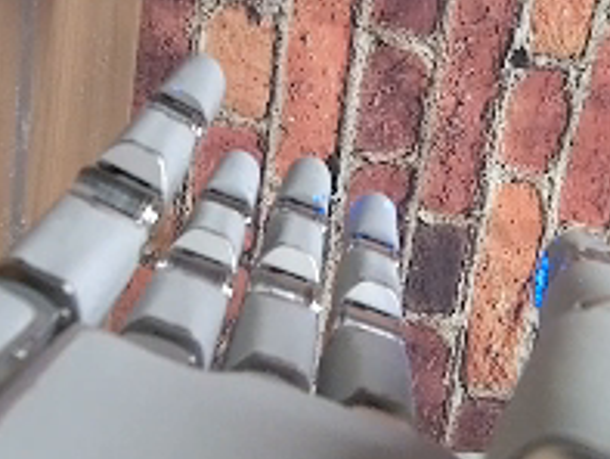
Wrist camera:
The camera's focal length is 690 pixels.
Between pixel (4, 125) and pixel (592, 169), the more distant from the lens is pixel (592, 169).
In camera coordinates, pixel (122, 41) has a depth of 51.3 cm.
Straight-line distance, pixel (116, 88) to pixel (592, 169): 43.1 cm.
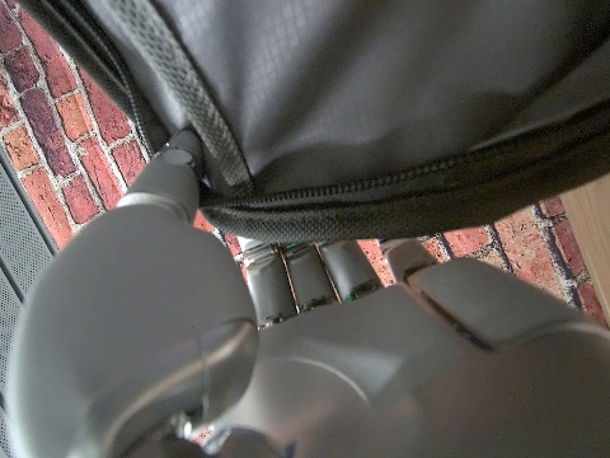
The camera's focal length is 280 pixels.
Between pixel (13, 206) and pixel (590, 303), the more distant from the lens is pixel (13, 206).
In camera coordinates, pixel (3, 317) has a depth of 92.8 cm.
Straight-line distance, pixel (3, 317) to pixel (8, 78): 84.1 cm.
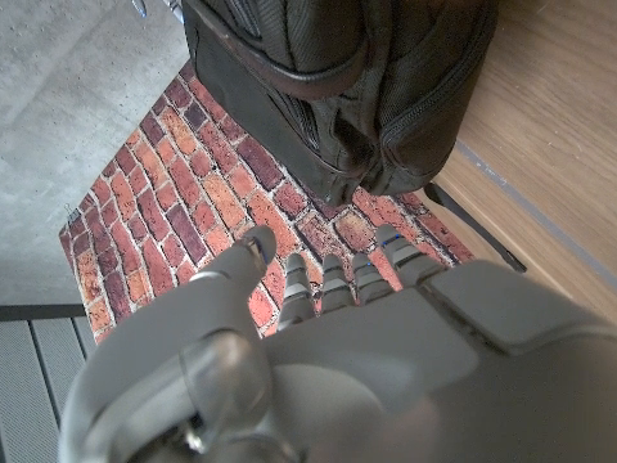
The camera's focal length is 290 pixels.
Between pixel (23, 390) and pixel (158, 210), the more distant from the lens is pixel (23, 390).
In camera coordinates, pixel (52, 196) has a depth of 104.5 cm.
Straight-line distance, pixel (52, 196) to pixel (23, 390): 75.7 cm.
